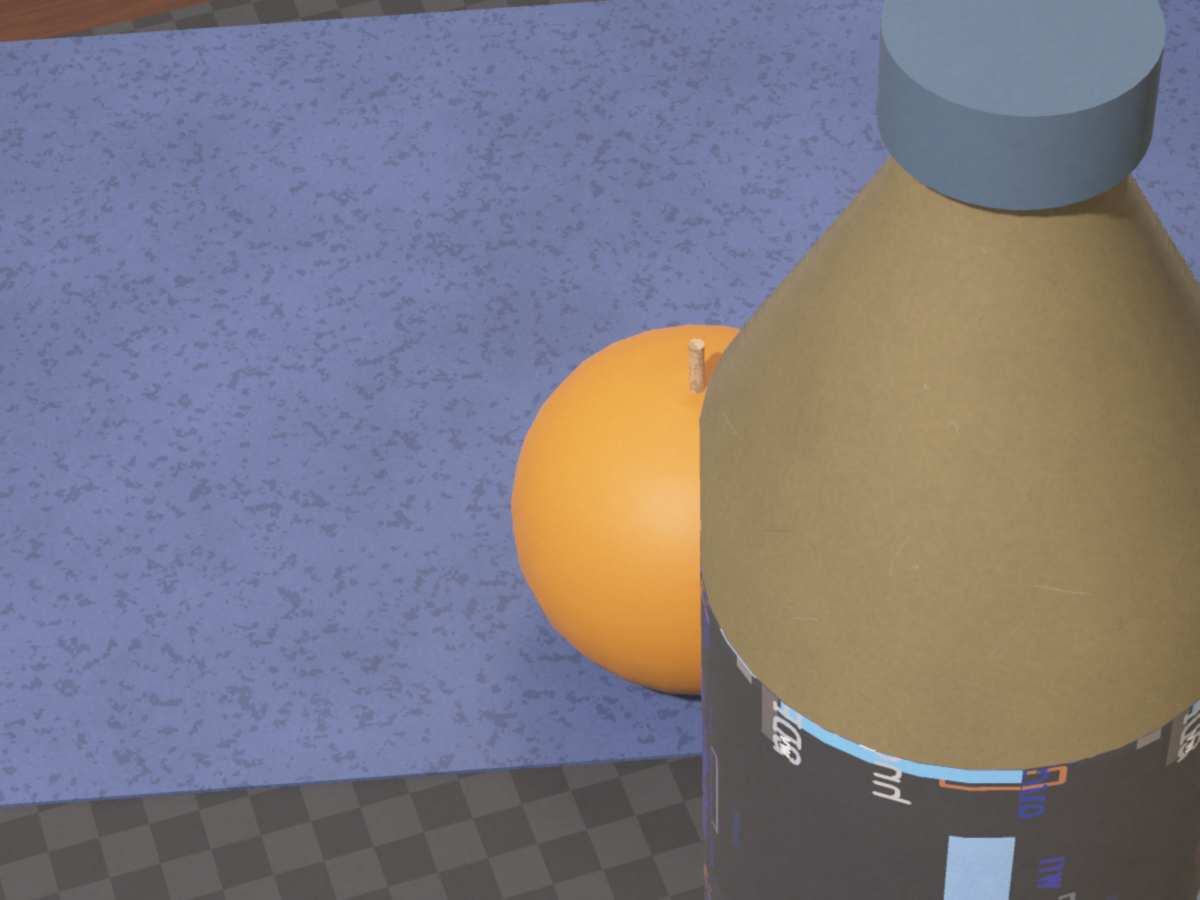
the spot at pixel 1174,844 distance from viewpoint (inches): 16
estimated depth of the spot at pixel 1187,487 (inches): 14
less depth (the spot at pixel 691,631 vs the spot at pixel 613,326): spot at pixel 691,631
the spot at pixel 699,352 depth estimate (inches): 20
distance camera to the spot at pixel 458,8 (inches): 26
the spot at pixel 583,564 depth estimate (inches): 20
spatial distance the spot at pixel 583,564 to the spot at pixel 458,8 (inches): 8
